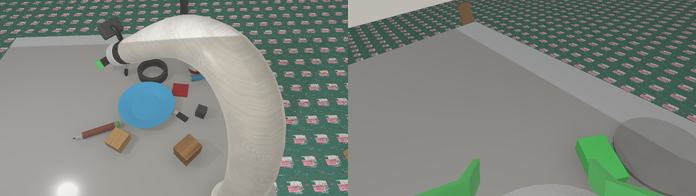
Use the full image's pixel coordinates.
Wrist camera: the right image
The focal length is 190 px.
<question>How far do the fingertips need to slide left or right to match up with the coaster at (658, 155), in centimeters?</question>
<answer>12.9 centimeters right to line up with the coaster at (658, 155).</answer>
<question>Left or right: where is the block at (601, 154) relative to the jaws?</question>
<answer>Right, as far as I can tell.</answer>
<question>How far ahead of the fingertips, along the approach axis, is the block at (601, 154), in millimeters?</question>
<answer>40 millimeters in the pointing direction.</answer>
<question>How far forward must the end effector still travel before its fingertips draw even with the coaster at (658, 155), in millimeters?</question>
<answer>Estimated 52 millimeters.</answer>
